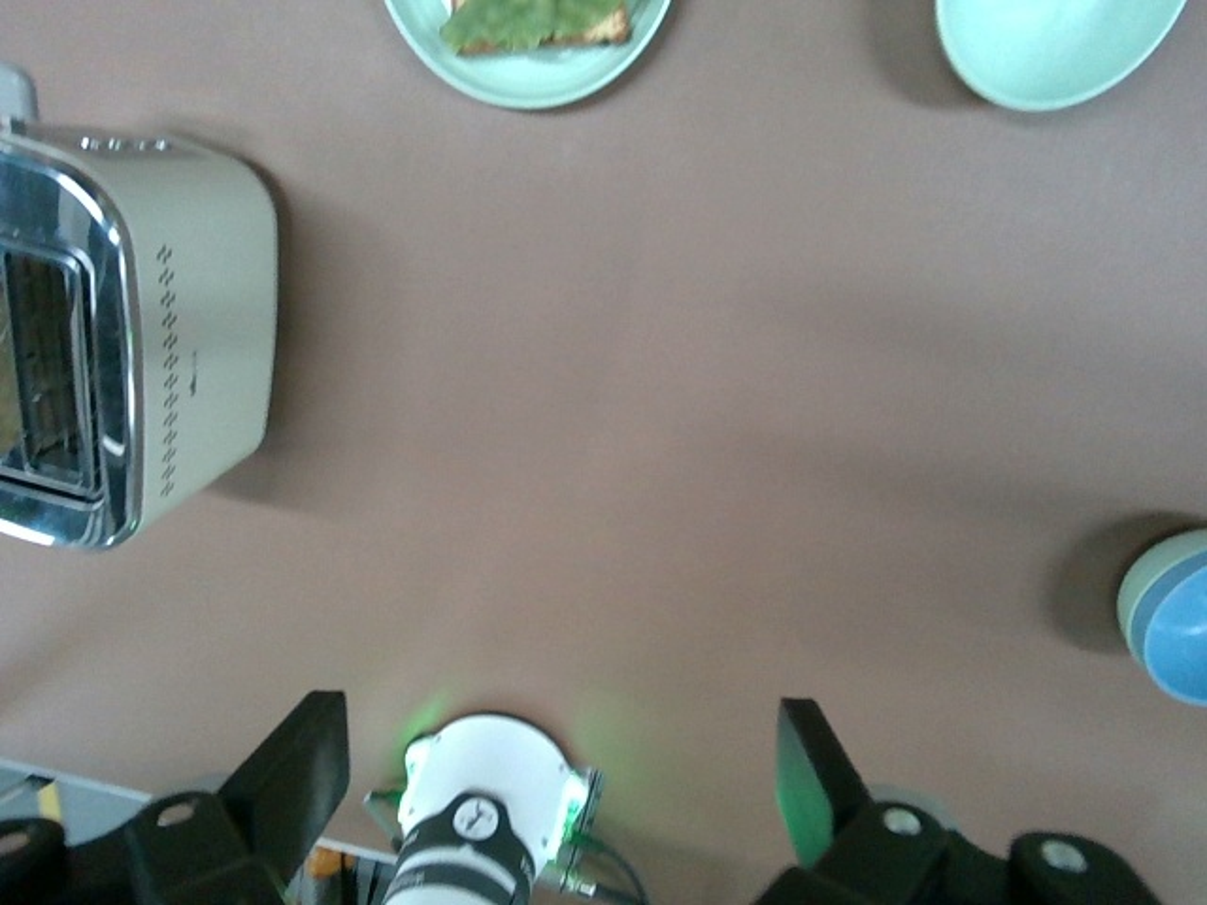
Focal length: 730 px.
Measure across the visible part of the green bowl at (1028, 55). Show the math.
Real size ≈ 10.9 cm
Edge pixels: (947, 55), (1147, 55)
Size in pixels = 1147 - 947 = 200 px
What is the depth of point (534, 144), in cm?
51.6
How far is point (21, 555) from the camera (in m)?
0.707
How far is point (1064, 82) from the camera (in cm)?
43.9
